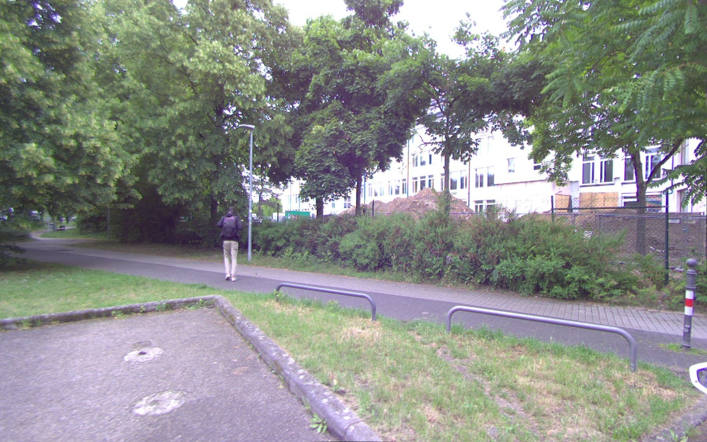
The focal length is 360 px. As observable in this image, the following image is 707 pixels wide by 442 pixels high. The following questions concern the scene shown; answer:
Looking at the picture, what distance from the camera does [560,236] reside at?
25.5ft

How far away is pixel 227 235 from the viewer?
877 centimetres

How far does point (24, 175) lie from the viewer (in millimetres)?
8508

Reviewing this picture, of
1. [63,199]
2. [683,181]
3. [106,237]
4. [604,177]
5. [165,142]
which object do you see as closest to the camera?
[683,181]

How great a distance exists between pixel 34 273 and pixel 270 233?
6.78 meters

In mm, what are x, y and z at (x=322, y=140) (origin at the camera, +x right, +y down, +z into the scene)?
(-1118, -2630, 11998)

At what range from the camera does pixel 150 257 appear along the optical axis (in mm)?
12980

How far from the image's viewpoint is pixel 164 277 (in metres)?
8.61

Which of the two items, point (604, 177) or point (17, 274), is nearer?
point (17, 274)

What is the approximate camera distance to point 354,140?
1153 cm

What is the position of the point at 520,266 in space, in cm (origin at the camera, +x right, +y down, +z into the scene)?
(363, 91, 800)

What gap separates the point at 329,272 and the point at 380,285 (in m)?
2.36

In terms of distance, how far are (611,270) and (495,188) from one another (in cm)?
3723

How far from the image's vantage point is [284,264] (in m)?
11.3

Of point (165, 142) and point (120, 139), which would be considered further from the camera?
point (165, 142)

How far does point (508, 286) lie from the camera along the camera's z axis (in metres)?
8.12

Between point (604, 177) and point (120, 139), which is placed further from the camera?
point (604, 177)

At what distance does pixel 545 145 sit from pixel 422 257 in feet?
36.5

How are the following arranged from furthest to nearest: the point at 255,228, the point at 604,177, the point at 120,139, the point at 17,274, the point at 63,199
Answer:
the point at 604,177 > the point at 255,228 > the point at 120,139 > the point at 63,199 > the point at 17,274

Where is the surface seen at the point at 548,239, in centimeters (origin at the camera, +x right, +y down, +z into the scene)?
(415, 34, 781)

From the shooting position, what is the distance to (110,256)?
1288 centimetres

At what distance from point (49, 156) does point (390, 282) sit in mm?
8841

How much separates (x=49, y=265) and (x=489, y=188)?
150 ft
